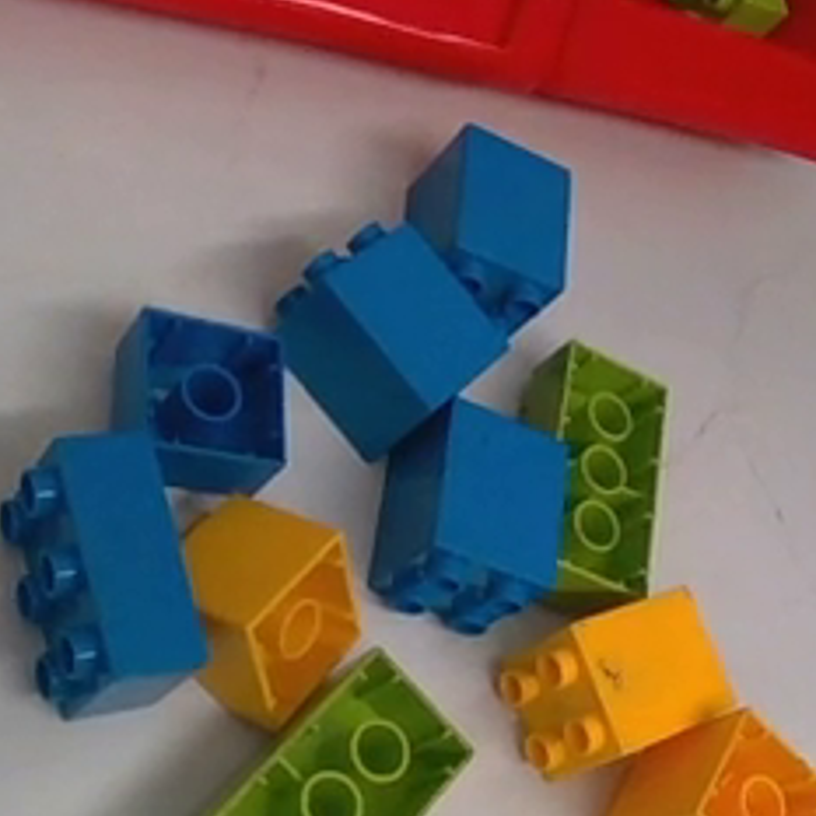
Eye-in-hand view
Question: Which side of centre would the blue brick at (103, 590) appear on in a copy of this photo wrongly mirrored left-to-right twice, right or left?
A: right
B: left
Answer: B

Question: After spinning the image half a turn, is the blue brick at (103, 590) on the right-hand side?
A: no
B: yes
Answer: B

